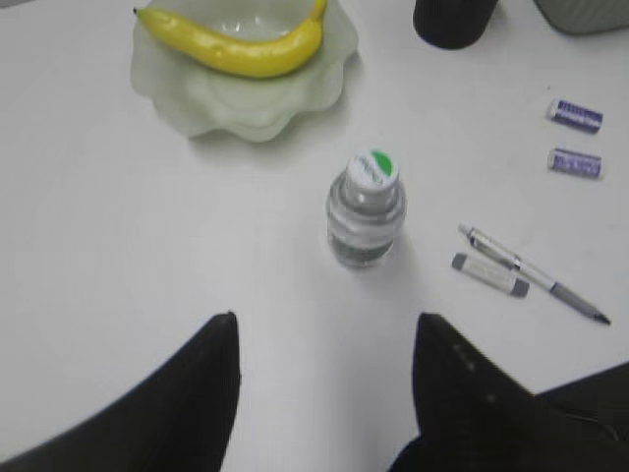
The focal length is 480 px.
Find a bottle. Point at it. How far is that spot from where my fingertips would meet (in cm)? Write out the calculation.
Where the fingertips would meet: at (326, 360), depth ≈ 12.0 cm
Bottle: at (366, 210), depth ≈ 31.4 cm
Ahead = object depth − fingertip depth = 31.4 − 12.0 = 19.4 cm
Right of the fingertips ≈ 3.0 cm
Down from the fingertips ≈ -4.0 cm
Distance = √(ahead² + right² + down²) = √(19.4² + 3.0² + (-4.0)²) = 20.0 cm
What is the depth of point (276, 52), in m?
0.47
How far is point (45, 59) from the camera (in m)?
0.52
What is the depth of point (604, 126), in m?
0.47
